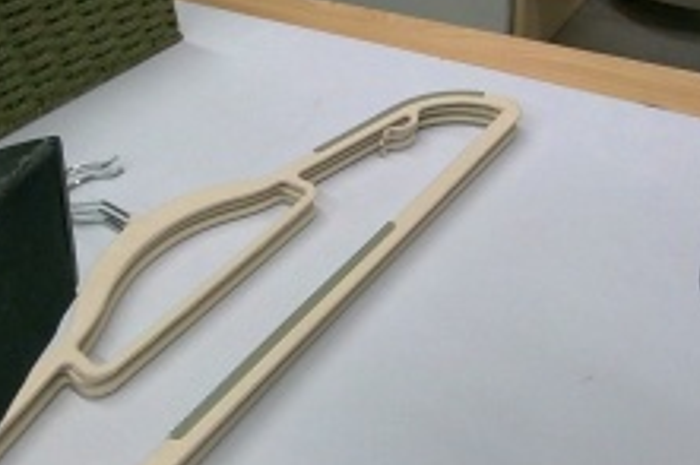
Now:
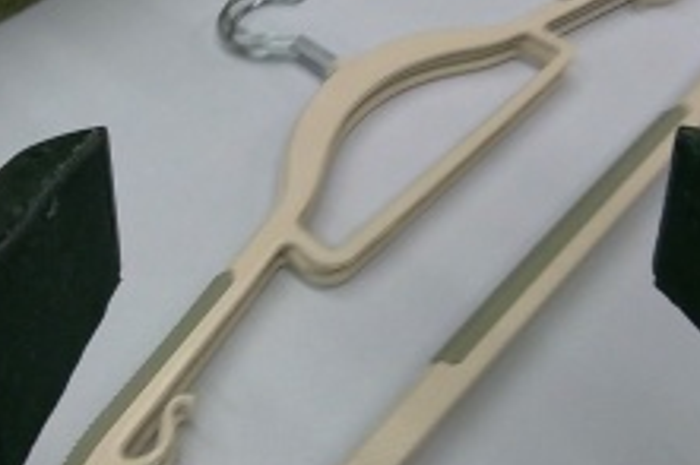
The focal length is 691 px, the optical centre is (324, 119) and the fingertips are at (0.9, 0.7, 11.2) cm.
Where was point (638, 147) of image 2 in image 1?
[353, 258]
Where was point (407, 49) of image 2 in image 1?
[187, 202]
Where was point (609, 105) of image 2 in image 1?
[349, 230]
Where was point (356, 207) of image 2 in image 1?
[130, 330]
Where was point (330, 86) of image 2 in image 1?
[122, 237]
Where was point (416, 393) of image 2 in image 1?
out of view
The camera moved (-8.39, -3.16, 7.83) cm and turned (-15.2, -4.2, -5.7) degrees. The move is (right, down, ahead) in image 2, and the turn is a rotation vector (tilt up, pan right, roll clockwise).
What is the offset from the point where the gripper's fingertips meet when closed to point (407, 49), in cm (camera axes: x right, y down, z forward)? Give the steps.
In image 1: (187, 202)
Lens distortion: small
Corrected for the turn = (187, 202) rotated by (15.2, 4.2, 5.7) degrees = (240, 6)
Parallax in x = 240 − 407 = -167 px
Pixels from centre = 240 − 324 = -84 px
Depth = (focal length × move right − pixels from centre × move ahead) / parallax = (691 × (-8.39) − (-84) × 7.83) / (-167) = (-5797.49 − (-657.72)) / (-167) = -5139.77 / (-167) = 30.8 cm
Right of the camera = (x − centre x) × depth / focal length = (407 − 324) × 30.8 / 691 = 3.7 cm
Down from the camera = (y − centre y) × depth / focal length = (49 − 119) × 30.8 / 691 = -3.1 cm
Offset = (right, down, depth) − fingertips = (3.7, -3.1, 30.8) − (0.9, 0.7, 11.2) = (2.8, -3.8, 19.6) cm
Would the fingertips close on that exact spot? no
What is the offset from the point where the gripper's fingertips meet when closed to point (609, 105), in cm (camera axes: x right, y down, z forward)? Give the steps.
In image 1: (349, 230)
Lens distortion: small
Corrected for the turn = (349, 230) rotated by (15.2, 4.2, 5.7) degrees = (398, 50)
Parallax in x = 398 − 609 = -211 px
Pixels from centre = 398 − 324 = 74 px
Depth = (focal length × move right − pixels from centre × move ahead) / parallax = (691 × (-8.39) − 74 × 7.83) / (-211) = (-5797.49 − 579.42) / (-211) = -6376.91 / (-211) = 30.2 cm
Right of the camera = (x − centre x) × depth / focal length = (609 − 324) × 30.2 / 691 = 12.5 cm
Down from the camera = (y − centre y) × depth / focal length = (105 − 119) × 30.2 / 691 = -0.6 cm
Offset = (right, down, depth) − fingertips = (12.5, -0.6, 30.2) − (0.9, 0.7, 11.2) = (11.6, -1.3, 19.0) cm
Would the fingertips close on that exact spot? no
